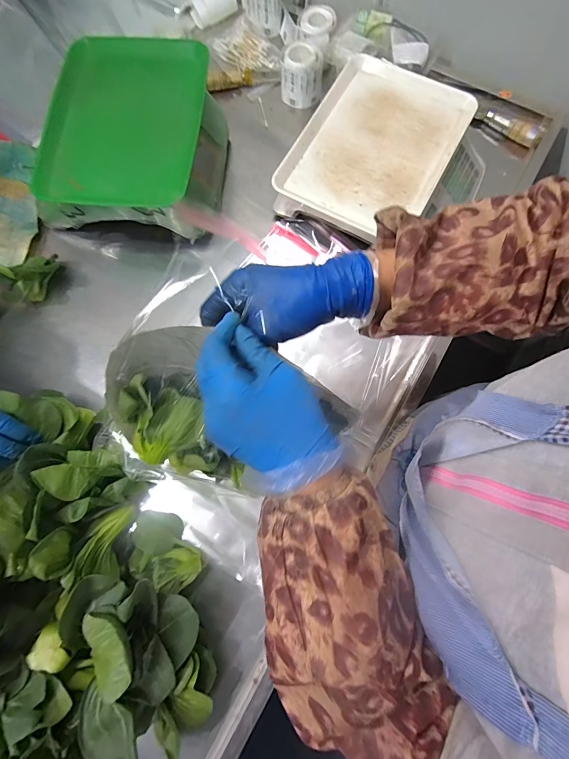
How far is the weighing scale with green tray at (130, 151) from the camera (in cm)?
54.4
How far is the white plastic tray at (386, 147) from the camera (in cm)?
51.6
